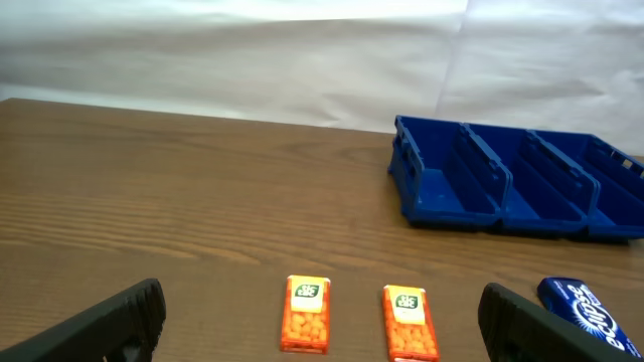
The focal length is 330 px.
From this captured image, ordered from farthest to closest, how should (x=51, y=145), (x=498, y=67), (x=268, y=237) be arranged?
(x=498, y=67)
(x=51, y=145)
(x=268, y=237)

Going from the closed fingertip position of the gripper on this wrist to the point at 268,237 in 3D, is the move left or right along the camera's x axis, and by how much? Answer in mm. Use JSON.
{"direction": "left", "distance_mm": 50}

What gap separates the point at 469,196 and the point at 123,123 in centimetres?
55.8

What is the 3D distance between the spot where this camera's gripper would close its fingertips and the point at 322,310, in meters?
0.18

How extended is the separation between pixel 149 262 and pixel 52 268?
0.267 feet

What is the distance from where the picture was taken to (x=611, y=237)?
38.2 cm

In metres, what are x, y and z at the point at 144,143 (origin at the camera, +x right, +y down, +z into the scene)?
(-0.264, -0.060, 0.502)

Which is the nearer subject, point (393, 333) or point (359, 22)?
point (393, 333)

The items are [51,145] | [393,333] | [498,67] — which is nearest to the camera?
[393,333]

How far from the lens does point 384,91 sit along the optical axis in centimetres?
55.9

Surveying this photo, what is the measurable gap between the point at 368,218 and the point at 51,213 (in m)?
0.35

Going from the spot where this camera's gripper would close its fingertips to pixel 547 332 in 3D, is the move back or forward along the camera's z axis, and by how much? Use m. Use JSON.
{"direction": "back", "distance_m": 0.031}

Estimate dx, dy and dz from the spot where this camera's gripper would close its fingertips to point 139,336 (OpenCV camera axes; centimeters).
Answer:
(-4.9, 0.7, -0.7)

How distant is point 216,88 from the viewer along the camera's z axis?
57.8 centimetres

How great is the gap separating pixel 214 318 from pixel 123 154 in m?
0.32

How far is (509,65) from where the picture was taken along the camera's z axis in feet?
1.73

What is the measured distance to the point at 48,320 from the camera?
0.826 ft

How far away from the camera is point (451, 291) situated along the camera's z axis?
0.31m

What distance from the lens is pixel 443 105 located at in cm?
56.5

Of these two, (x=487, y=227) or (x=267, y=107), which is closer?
(x=487, y=227)

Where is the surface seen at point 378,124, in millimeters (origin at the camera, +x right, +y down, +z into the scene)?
(116, -105, 593)

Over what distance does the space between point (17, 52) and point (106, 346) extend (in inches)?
28.57

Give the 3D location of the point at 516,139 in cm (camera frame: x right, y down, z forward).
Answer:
(29.0, -6.1, 46.6)

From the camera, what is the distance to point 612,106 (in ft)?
1.86

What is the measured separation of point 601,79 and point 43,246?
0.81m

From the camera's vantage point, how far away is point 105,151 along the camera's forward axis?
474 mm

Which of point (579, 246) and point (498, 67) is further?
point (498, 67)
